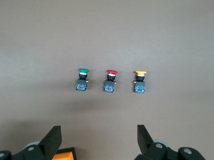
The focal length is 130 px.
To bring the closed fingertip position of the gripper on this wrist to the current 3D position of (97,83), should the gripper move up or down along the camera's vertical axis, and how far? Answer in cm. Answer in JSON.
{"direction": "up", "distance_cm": 4.7}

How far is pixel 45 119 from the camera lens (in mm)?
501

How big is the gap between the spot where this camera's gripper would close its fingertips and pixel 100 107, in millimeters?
332

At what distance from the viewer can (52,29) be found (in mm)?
469

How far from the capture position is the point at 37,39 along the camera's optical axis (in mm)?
474

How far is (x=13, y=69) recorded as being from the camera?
1.597ft

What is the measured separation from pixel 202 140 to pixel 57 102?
0.576 meters

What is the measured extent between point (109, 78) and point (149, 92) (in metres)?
0.158

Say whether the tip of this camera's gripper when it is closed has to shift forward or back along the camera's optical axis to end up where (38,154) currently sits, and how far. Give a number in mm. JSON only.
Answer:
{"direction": "back", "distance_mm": 69}

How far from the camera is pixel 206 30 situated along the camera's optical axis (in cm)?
45.4

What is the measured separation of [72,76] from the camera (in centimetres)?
48.4

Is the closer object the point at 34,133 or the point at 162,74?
the point at 162,74

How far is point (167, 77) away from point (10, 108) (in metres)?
0.614

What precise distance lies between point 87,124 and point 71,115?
72 mm

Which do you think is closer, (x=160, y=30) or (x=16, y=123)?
(x=160, y=30)

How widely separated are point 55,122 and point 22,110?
13.7 centimetres

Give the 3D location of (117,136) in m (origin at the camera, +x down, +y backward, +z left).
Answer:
(0.220, -0.502, -0.038)

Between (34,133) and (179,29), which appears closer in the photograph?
(179,29)

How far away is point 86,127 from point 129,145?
0.608 ft

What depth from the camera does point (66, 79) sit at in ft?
1.594

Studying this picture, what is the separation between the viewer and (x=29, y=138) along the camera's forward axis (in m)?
0.510

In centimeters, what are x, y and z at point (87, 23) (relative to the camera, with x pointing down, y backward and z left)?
(-20.6, -46.3, 7.4)

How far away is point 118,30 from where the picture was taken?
46.3 cm

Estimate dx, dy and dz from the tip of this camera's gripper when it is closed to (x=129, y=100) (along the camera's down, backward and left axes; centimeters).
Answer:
(1.6, -32.3, -9.0)

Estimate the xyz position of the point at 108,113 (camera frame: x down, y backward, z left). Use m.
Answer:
(0.125, -0.494, -0.003)
